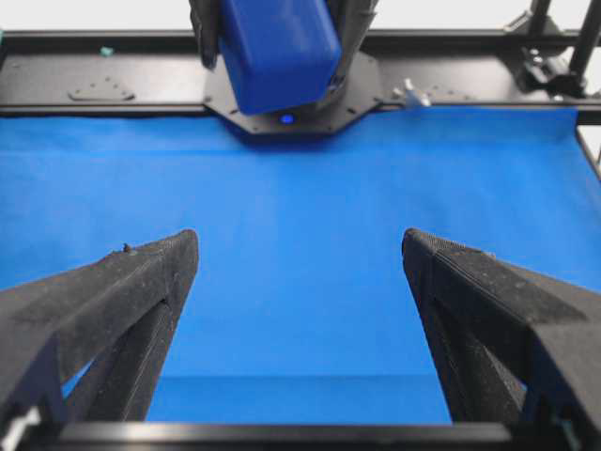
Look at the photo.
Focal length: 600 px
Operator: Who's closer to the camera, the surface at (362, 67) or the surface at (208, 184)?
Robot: the surface at (208, 184)
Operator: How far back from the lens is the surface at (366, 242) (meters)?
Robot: approximately 0.500 metres
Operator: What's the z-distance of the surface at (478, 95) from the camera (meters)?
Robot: approximately 0.650 metres
